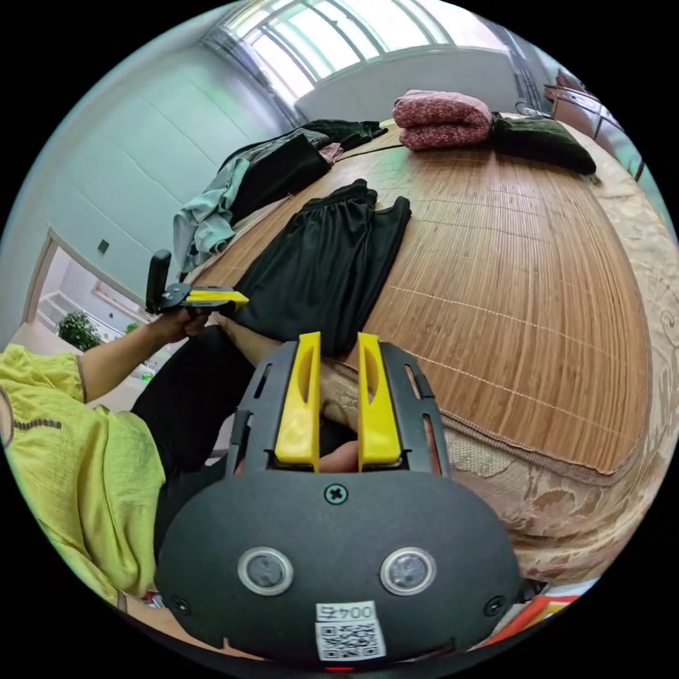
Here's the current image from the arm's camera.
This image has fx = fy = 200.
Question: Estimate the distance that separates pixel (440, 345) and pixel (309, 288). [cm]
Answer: 23.0

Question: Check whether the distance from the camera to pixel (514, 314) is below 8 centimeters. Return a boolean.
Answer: False

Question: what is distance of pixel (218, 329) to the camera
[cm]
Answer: 58.2

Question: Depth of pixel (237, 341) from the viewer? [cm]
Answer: 49.5

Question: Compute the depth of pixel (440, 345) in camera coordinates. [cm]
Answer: 21.8

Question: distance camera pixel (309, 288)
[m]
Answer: 0.333

